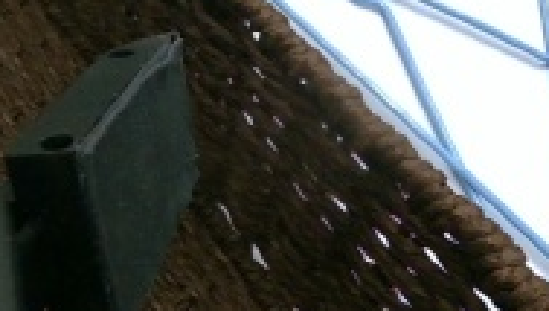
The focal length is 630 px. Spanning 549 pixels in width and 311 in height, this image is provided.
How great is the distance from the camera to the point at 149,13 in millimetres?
202

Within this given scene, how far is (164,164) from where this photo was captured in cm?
10.2

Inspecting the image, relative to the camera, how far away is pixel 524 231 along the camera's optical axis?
271 mm

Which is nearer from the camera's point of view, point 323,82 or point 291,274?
point 323,82

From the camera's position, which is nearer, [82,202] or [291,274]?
[82,202]

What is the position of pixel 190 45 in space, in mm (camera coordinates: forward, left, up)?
(189, 24, 33)

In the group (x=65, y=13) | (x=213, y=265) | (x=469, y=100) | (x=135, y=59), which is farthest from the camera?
(x=469, y=100)

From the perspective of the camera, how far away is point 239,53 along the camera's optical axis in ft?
0.551

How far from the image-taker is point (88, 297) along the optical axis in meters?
0.085

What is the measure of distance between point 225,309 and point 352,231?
0.083 m

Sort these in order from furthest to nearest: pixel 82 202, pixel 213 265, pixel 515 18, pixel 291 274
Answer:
pixel 515 18, pixel 213 265, pixel 291 274, pixel 82 202

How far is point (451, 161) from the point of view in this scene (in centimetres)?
28.5

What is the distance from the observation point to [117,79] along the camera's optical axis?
0.096 metres

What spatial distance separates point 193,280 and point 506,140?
0.165 m

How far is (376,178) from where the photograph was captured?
146 millimetres

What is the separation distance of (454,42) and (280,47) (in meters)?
0.205

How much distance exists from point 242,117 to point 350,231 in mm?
46

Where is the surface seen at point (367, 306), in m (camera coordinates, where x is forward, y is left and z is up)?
(0.180, -0.027, -0.043)

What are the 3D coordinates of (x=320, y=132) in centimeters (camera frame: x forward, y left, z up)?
(15.4, -1.2, 0.6)

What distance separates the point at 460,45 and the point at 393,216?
8.19 inches

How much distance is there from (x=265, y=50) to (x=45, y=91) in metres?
0.144

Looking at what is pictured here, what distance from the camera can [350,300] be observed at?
18.8 centimetres
